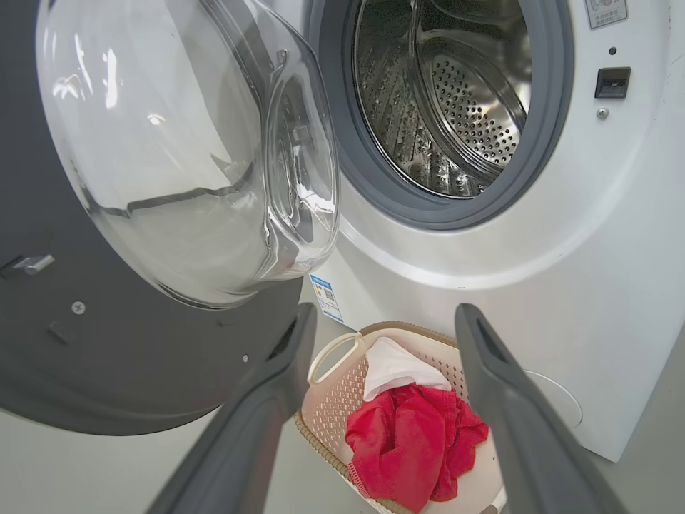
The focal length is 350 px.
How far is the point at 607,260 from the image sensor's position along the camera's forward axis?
1.086ft

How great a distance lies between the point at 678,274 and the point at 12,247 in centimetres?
49.6

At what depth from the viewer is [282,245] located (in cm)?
34.6

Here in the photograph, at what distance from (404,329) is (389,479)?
0.275m

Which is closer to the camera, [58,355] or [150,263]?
[58,355]

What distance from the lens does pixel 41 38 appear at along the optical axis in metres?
0.218

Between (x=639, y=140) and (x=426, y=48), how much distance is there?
65.7cm

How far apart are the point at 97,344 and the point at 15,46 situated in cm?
17.7

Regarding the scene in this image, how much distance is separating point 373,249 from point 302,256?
0.283 metres

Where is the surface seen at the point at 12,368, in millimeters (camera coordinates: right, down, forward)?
(-181, 61, 196)

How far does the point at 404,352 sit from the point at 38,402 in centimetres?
47.3

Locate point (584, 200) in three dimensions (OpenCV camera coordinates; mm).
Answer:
(246, -58, 338)

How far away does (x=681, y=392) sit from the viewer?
20.74 inches

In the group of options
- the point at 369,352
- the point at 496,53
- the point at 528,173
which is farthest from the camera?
the point at 496,53

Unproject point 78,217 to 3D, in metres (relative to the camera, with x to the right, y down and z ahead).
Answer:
(-0.163, -0.024, 0.230)

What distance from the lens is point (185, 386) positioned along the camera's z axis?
30.2 cm

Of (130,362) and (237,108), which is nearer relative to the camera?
(130,362)

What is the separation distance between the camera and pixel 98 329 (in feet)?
0.777

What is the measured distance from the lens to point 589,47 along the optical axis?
0.287 m

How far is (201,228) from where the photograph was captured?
0.957ft

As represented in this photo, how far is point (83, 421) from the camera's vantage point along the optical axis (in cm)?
23.7

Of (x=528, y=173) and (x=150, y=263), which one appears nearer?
(x=150, y=263)

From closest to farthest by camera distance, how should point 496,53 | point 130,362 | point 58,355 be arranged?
point 58,355 → point 130,362 → point 496,53
